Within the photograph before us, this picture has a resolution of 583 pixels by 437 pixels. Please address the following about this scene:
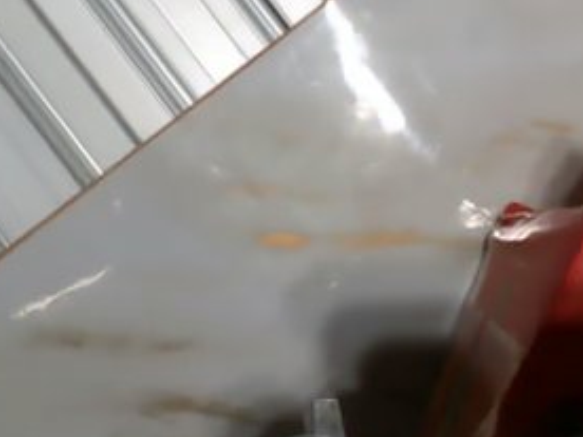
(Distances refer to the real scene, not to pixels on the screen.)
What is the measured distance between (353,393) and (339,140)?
93mm

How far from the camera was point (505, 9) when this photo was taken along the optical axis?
13.67 inches

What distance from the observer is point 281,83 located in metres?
0.352

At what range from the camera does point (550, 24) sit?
0.346 meters

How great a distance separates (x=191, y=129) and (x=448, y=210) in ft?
0.328

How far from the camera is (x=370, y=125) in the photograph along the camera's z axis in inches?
13.81

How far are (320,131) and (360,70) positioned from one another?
1.06 inches

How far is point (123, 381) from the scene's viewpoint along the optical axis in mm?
357

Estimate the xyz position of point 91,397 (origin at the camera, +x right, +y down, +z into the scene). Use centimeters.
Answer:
(-7.4, 6.7, 35.8)

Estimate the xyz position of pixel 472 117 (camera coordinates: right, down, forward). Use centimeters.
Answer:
(6.6, -3.7, 34.9)

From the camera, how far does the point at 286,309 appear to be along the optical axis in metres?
0.353

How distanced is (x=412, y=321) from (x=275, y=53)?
11.1cm

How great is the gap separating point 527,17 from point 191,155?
0.133 metres

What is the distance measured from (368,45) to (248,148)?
0.192 feet

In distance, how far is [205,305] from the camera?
1.164ft

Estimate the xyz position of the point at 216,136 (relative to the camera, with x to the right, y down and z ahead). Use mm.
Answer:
(-28, -31, 354)

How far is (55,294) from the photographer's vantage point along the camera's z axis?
0.358 metres

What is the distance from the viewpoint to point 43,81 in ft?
1.181
